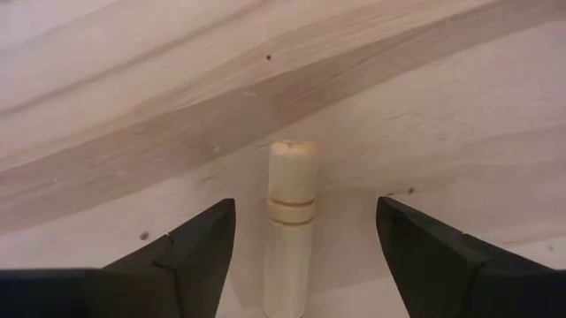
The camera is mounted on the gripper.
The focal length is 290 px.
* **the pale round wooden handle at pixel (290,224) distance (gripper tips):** 0.01 meters
